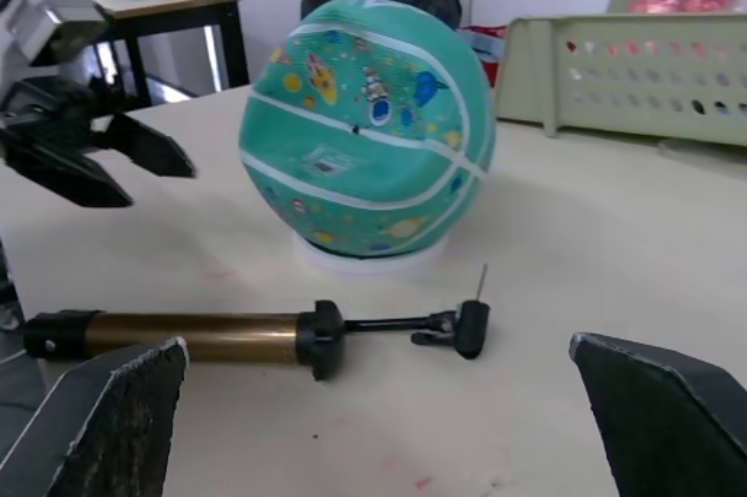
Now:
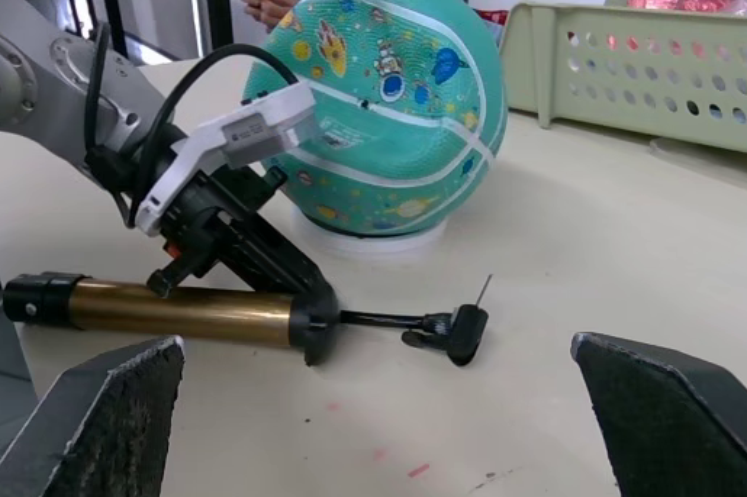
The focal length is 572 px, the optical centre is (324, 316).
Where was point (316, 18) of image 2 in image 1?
[303, 51]
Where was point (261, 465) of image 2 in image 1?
[269, 482]
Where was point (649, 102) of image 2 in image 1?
[653, 104]
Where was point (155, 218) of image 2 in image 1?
moved
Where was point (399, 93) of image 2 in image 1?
[387, 117]
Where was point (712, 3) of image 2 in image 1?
[714, 2]
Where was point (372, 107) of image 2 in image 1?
[362, 132]
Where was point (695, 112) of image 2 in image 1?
[701, 111]
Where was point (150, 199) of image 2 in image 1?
moved
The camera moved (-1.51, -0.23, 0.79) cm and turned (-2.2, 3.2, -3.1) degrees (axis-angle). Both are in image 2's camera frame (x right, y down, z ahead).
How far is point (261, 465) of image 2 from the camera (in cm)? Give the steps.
Match in image 1: (269, 482)
Lens distortion: small
Without the rotation = (269, 482) rotated by (2.2, -3.2, 3.1) degrees = (229, 456)
Disparity in x = 229 − 261 = -32 px
Pixels from centre = 229 − 324 = -95 px
Depth = (focal length × move right − pixels from centre × move ahead) ÷ disparity = (572 × (-1.51) − (-95) × 0.79) ÷ (-32) = (-863.72 − (-75.05)) ÷ (-32) = -788.67 ÷ (-32) = 24.6 cm
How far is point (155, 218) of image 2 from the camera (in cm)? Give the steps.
Match in image 1: it moved, so can't triangulate
Depth by eye ≈ 28.5 cm
